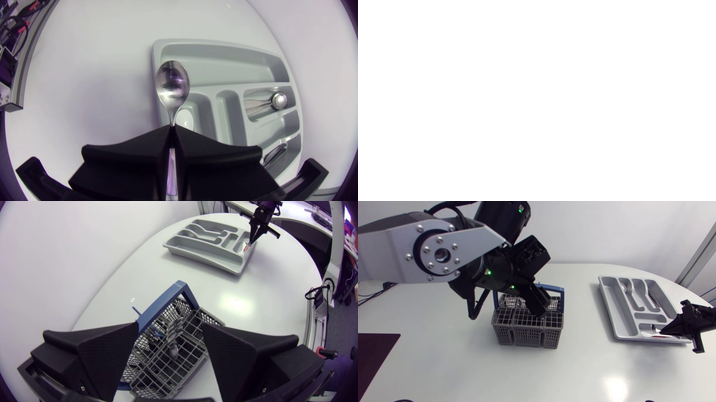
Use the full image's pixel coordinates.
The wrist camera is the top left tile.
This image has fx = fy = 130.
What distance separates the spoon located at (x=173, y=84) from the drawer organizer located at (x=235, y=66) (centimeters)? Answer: 21.8 centimeters
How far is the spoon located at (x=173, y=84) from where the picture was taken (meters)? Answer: 0.096 meters
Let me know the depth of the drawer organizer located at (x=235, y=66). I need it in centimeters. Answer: 25.6 centimeters
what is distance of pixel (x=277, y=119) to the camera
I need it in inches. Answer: 9.7 inches
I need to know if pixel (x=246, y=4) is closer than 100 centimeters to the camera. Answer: yes
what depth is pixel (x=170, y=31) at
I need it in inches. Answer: 9.4 inches
